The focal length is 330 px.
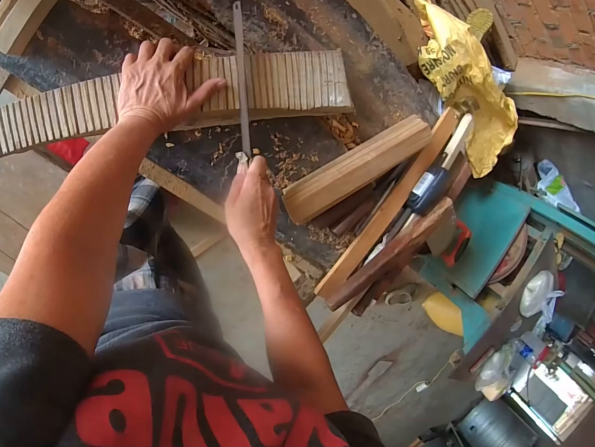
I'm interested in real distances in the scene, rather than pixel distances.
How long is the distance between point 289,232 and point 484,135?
44.02 inches

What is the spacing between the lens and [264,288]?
0.412 metres

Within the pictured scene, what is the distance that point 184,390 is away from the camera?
0.181 m

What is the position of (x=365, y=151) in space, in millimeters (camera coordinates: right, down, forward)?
(116, -120, 534)

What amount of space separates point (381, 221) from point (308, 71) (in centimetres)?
32.7

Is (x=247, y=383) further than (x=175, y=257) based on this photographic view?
No

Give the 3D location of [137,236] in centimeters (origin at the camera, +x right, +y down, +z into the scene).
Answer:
(-28.7, 2.4, 53.7)

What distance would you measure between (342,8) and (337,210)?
1.127 ft

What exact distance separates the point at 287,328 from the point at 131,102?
0.340m

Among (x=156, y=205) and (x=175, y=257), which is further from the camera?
(x=175, y=257)

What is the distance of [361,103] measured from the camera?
1.733ft

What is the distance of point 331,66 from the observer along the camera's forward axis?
0.442 meters

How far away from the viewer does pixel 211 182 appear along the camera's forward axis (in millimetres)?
483

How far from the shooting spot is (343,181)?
1.679 ft

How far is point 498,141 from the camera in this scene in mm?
1205

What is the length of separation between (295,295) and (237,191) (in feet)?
0.509

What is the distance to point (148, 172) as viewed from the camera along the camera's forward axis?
0.495m

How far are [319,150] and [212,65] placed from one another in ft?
0.737

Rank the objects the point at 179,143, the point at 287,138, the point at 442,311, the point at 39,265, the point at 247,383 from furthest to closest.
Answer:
1. the point at 442,311
2. the point at 287,138
3. the point at 179,143
4. the point at 247,383
5. the point at 39,265

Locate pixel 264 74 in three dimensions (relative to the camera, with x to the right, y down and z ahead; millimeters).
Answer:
(-40, -202, 410)

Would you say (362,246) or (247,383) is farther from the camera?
(362,246)

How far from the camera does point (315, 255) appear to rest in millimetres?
617

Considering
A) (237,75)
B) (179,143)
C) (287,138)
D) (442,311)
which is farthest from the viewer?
(442,311)
